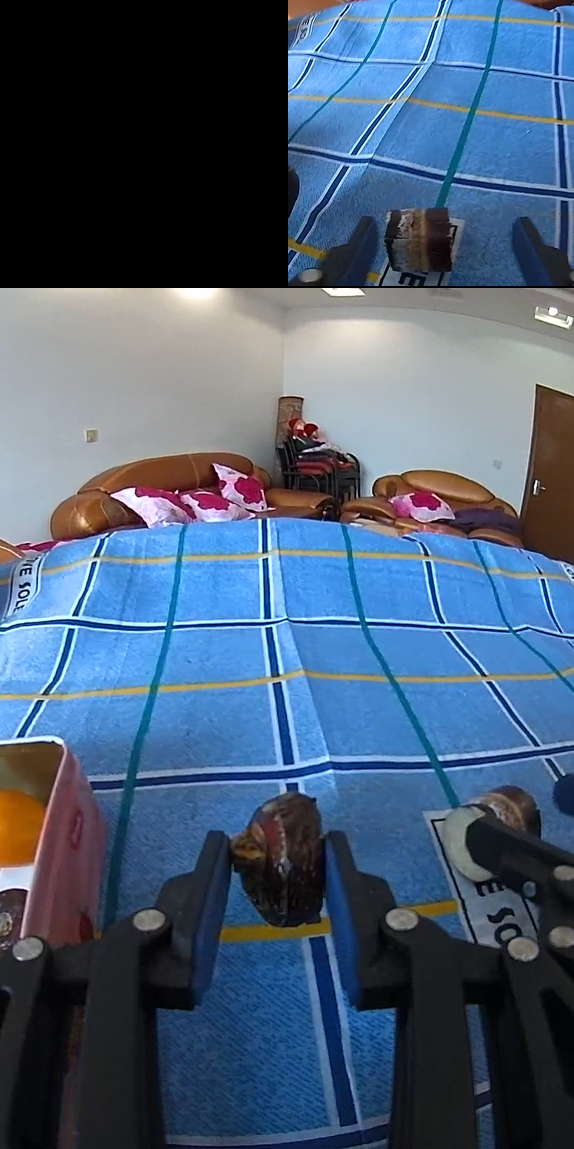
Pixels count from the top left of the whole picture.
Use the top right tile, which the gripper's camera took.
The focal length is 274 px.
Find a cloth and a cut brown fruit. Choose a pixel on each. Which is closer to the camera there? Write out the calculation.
Cloth: pixel (528, 121), depth ≈ 22.2 cm
Cut brown fruit: pixel (419, 238), depth ≈ 11.7 cm
Comparison: 11.7 < 22.2
Answer: cut brown fruit
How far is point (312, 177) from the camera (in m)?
0.19
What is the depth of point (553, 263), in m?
0.08
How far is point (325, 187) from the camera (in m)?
0.18
